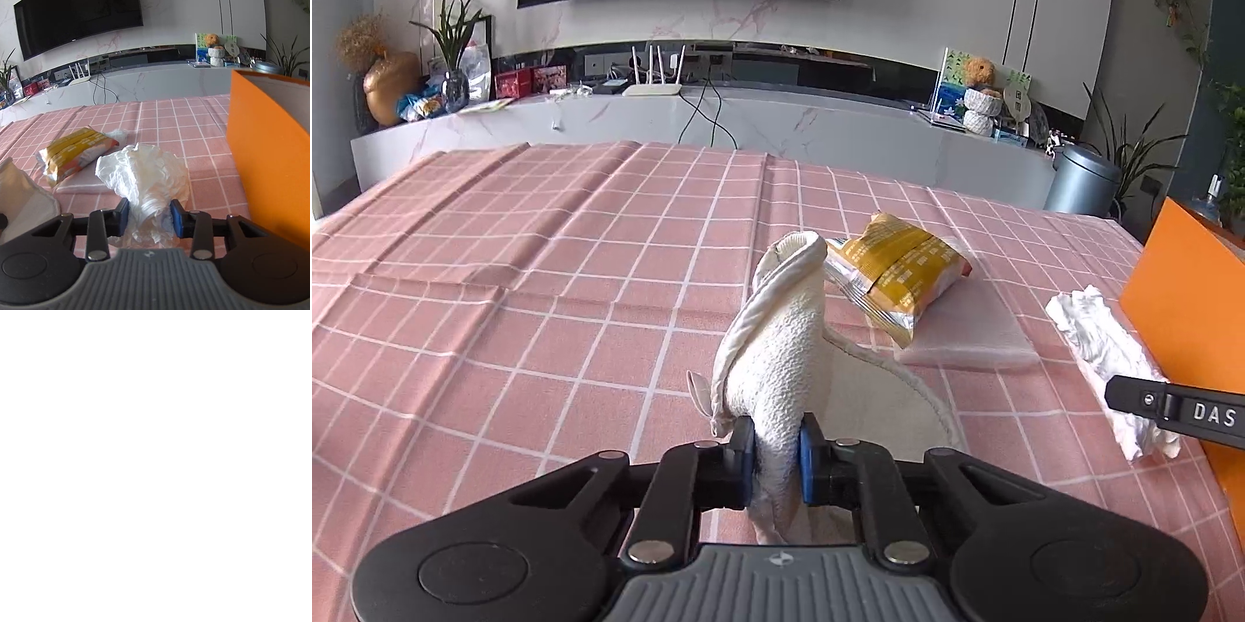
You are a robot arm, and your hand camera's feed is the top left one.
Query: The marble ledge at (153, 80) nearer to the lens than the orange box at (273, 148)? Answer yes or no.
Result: No.
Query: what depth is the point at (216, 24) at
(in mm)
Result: Roughly 1217 mm.
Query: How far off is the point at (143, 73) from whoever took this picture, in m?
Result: Roughly 1.300 m.
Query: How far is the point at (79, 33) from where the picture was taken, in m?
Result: Roughly 1.183 m.
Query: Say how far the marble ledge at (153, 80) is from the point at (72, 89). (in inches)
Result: Roughly 27.3 in.
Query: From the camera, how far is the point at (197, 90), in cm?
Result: Roughly 138.1 cm.
